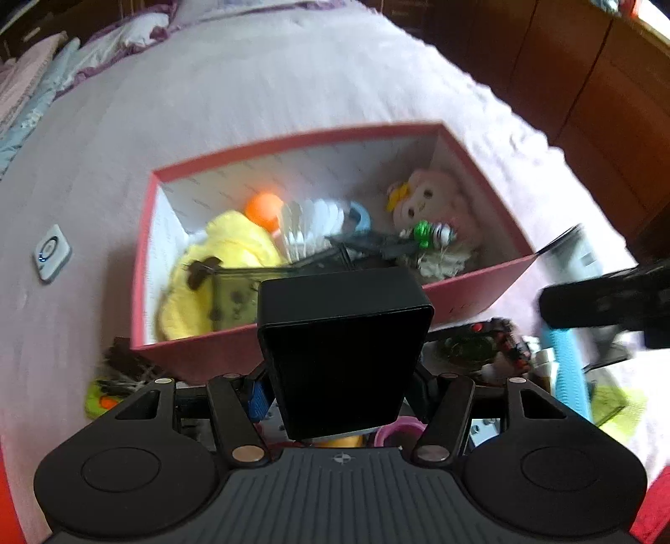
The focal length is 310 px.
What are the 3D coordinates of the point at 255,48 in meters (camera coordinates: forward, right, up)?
(0.583, -0.213, 0.584)

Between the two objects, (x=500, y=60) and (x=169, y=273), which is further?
(x=500, y=60)

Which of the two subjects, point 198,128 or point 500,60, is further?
point 500,60

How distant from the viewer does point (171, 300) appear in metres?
0.19

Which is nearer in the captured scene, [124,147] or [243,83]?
[124,147]

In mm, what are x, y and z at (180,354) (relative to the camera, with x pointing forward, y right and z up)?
(171, -99, -41)

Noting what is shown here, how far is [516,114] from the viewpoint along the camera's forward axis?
115.1 centimetres

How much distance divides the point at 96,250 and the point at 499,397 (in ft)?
1.37

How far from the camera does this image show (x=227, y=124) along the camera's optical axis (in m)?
0.41

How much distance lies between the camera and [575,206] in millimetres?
354

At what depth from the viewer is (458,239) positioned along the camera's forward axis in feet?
0.81

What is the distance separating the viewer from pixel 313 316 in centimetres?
9.8

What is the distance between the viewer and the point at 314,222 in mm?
249

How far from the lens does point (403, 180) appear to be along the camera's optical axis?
12.66 inches

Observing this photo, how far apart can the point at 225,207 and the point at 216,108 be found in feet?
0.92

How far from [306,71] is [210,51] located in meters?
0.35

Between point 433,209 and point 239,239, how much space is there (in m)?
0.17

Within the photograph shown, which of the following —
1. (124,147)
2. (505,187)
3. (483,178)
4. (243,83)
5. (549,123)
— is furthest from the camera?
(549,123)

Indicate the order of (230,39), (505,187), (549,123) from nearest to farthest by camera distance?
1. (505,187)
2. (230,39)
3. (549,123)

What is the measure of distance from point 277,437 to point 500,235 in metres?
0.22

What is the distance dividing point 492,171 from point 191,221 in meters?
0.38

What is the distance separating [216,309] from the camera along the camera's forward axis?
191 mm

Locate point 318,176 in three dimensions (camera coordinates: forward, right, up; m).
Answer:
(0.296, -0.023, 0.108)
